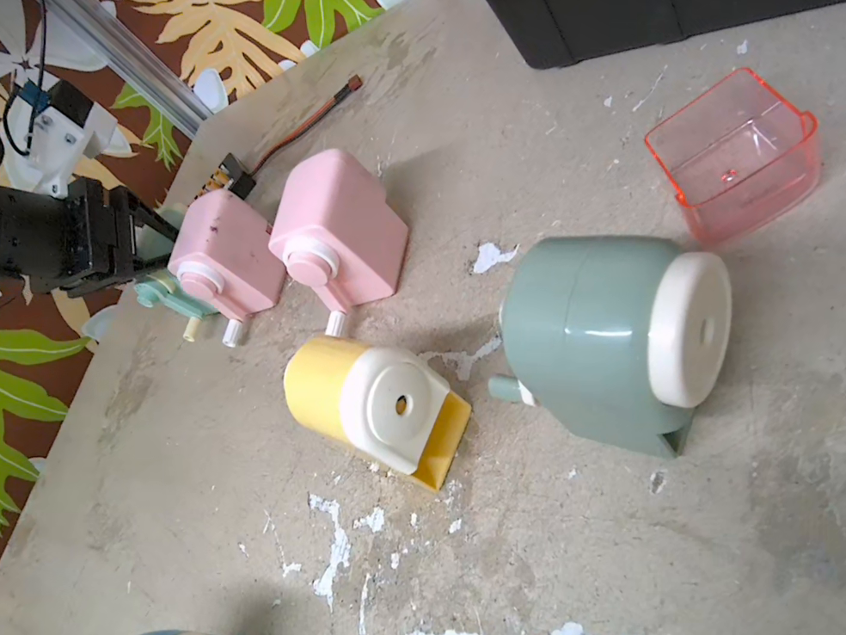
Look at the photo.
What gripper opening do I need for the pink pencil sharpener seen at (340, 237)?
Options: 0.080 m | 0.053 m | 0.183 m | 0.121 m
0.080 m
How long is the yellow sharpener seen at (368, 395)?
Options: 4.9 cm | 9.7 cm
9.7 cm
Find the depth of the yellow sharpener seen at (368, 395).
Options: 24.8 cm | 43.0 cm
24.8 cm
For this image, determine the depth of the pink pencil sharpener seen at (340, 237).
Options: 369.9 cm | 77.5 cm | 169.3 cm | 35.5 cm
35.5 cm
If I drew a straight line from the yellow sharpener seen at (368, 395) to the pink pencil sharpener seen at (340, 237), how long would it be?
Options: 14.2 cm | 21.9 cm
14.2 cm
